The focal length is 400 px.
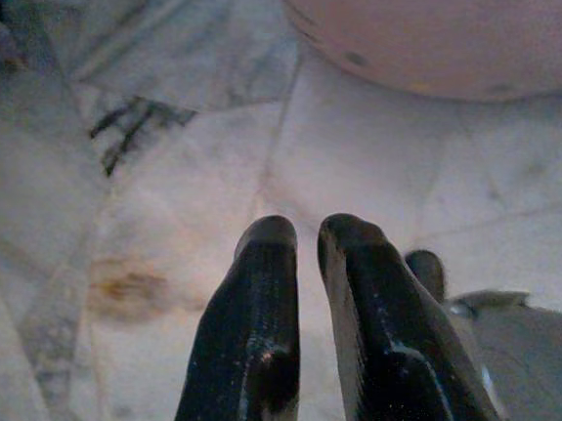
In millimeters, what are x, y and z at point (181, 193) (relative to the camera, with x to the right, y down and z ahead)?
(-169, -28, 679)

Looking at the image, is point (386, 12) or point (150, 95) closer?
point (386, 12)

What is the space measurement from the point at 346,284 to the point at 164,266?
642mm

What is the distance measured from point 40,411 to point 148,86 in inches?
23.79

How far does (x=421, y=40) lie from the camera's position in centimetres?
41.7

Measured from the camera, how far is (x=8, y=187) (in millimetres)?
806

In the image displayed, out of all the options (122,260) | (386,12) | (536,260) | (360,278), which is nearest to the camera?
(360,278)

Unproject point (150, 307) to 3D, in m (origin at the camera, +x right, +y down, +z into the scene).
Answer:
(-0.221, 0.163, 0.674)

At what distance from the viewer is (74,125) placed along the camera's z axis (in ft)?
2.505

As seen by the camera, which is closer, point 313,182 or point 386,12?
point 386,12

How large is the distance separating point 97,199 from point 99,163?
0.067 m

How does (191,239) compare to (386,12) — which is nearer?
(386,12)

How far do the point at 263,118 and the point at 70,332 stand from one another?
50.2 cm

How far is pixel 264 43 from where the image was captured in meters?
0.672

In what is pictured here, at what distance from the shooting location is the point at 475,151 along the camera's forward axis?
60.5 cm

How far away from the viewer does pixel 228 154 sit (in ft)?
2.202

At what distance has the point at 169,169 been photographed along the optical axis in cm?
68.6

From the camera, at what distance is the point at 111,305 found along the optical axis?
0.689 meters

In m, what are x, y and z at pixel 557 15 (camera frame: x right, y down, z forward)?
(0.245, -0.174, 0.349)

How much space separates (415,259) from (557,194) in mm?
227

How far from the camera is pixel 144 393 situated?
0.666 m

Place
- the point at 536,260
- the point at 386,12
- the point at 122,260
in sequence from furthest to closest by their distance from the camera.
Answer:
the point at 122,260 → the point at 536,260 → the point at 386,12
